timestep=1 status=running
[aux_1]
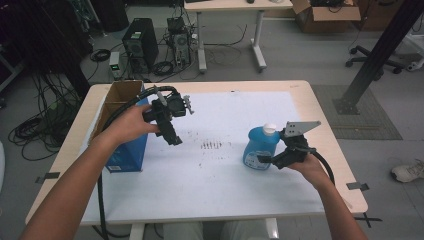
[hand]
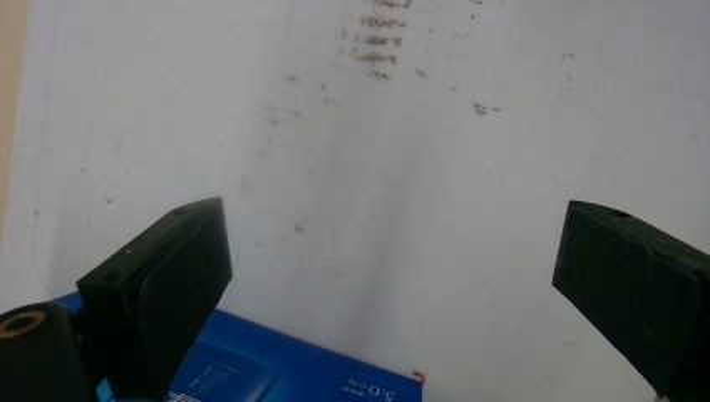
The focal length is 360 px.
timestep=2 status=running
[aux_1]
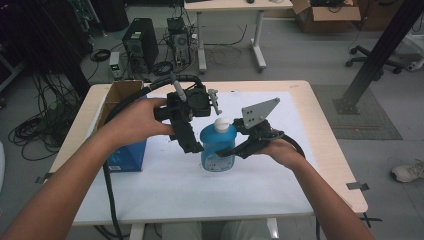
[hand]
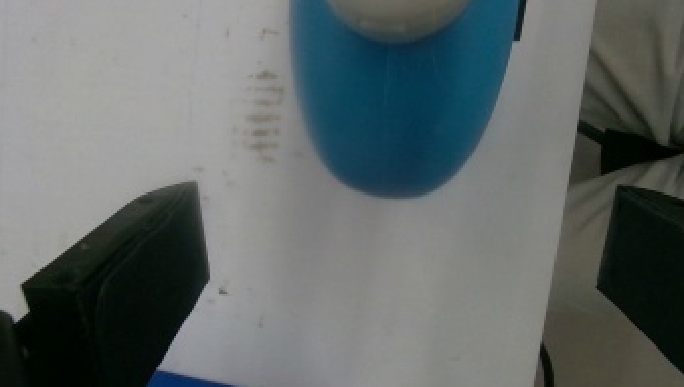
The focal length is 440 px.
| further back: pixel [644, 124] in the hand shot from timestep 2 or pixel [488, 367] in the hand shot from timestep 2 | Pixel [644, 124] in the hand shot from timestep 2 |
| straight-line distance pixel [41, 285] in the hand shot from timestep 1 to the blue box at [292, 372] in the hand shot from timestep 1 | 23.5 centimetres |
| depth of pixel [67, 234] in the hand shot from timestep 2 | 39.3 centimetres |
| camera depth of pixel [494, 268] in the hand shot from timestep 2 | 33.0 centimetres |
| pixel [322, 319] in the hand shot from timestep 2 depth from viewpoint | 35.7 centimetres |
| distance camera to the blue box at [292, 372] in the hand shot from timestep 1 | 23.1 centimetres |
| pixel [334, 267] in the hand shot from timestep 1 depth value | 25.6 centimetres |
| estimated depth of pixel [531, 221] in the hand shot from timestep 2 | 32.3 centimetres |
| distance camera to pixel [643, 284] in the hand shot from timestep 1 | 6.8 centimetres |
